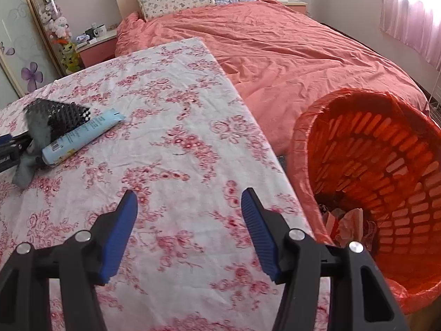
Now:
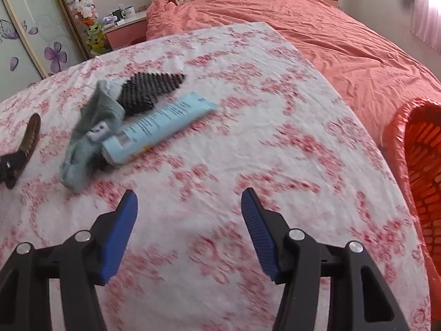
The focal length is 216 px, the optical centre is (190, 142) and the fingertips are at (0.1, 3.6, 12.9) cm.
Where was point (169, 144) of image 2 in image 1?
[87, 148]
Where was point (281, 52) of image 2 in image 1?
[198, 64]
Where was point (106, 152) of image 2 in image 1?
[44, 156]
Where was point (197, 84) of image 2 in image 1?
[119, 101]
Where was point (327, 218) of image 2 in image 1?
[190, 202]
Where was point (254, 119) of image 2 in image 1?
[152, 125]
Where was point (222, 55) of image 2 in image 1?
[146, 74]
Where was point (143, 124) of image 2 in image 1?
[69, 135]
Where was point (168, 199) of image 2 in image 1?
[79, 187]
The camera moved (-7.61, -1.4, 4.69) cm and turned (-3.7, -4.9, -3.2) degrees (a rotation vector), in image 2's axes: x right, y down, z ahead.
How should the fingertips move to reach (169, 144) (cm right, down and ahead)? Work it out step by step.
Same point in image 1: (87, 148)
Lens distortion: too large to triangulate
Depth by eye ≈ 17.9 cm
Right of the camera = (x − centre x) × depth / focal length = (169 − 190) × 17.9 / 216 = -1.7 cm
Down from the camera = (y − centre y) × depth / focal length = (144 − 142) × 17.9 / 216 = 0.2 cm
From the fingertips = (right, down, depth) − fingertips = (-1.7, 0.2, 17.9) − (0.1, 3.6, 12.9) = (-1.8, -3.4, 5.0) cm
Between the fingers? no
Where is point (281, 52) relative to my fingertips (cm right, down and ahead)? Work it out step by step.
Same point in image 1: (198, 64)
Lens distortion: too large to triangulate
Depth by eye ≈ 25.1 cm
Right of the camera ≈ 12.1 cm
Down from the camera ≈ -12.0 cm
From the fingertips = (right, down, depth) − fingertips = (12.1, -12.0, 25.1) − (0.1, 3.6, 12.9) = (12.0, -15.6, 12.2) cm
Between the fingers? no
